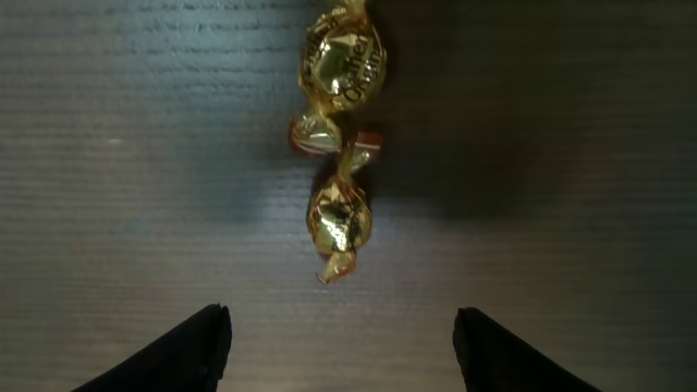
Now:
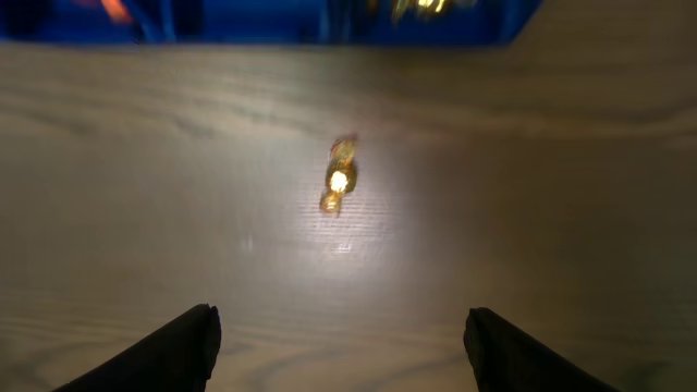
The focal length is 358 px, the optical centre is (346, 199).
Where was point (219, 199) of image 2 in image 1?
[38, 125]
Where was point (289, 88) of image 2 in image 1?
out of view
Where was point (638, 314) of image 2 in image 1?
out of view
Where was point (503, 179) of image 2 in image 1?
out of view
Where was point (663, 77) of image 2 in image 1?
out of view
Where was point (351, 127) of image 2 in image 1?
out of view
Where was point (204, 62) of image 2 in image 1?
out of view
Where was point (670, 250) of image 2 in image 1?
out of view
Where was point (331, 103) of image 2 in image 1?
out of view
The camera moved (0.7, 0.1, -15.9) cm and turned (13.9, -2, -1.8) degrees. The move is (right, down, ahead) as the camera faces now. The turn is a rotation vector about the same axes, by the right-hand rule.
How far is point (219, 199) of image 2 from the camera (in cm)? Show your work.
Same point in image 1: (38, 125)
Lens distortion: small
Without the rotation = (38, 125) rotated by (-13.9, 2, 1.8) degrees = (67, 205)
Disparity in x = 67 - 219 = -152 px
Pixels from centre = 67 - 346 = -279 px
Depth = (focal length · move right - pixels from centre · move ahead) / disparity = (358 · 0.7 - (-279) · (-15.9)) / (-152) = (250.6 - 4436.1) / (-152) = -4185.5 / (-152) = 27.5 cm
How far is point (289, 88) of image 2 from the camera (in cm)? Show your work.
Same point in image 1: out of view, so can't triangulate
Depth ≈ 25.1 cm
